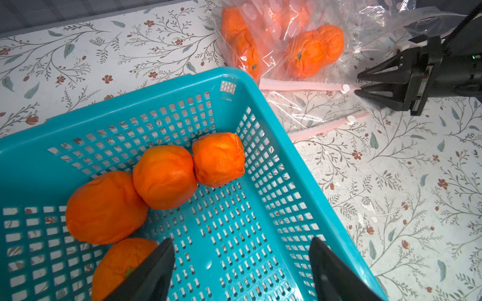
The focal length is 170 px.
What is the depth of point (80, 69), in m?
0.29
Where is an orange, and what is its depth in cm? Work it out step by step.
Position in the image: (106, 211)
Edge pixels: (89, 182), (119, 240)
Size in the image = sqrt((119 - 89)^2 + (240 - 182)^2) = 65 px
True size ≈ 6.4 cm
Distance from the camera = focal length * true size / size in the image = 170 * 6.4 / 65 = 16.7 cm
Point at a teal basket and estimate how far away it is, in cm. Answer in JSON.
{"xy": [243, 230], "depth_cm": 23.4}
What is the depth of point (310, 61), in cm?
30.0
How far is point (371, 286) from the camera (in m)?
0.14
